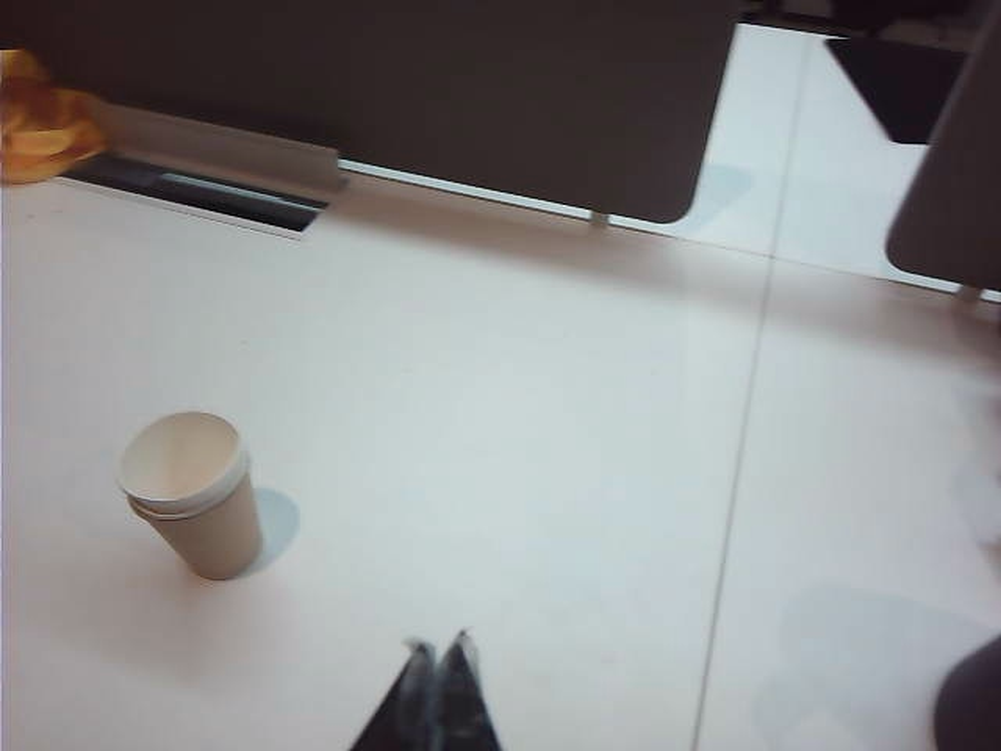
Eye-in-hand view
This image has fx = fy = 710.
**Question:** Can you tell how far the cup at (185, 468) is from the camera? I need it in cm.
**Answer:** 50.8 centimetres

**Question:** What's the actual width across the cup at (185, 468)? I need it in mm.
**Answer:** 74 millimetres

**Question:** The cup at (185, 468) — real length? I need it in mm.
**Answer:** 117 millimetres

